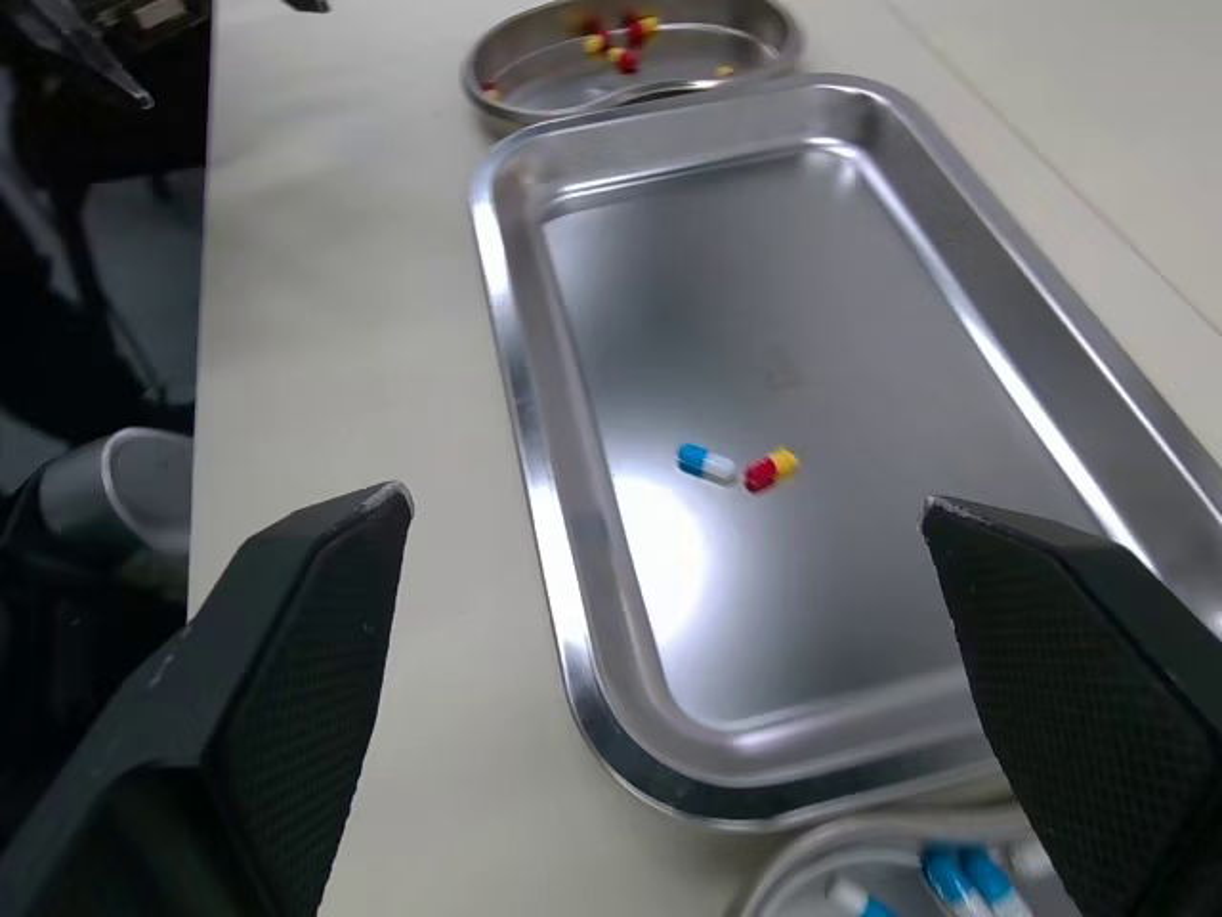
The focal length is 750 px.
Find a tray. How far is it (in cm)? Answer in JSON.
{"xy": [825, 319], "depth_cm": 30.2}
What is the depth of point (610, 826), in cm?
20.5
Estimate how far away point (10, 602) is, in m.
0.34
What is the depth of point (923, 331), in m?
0.30
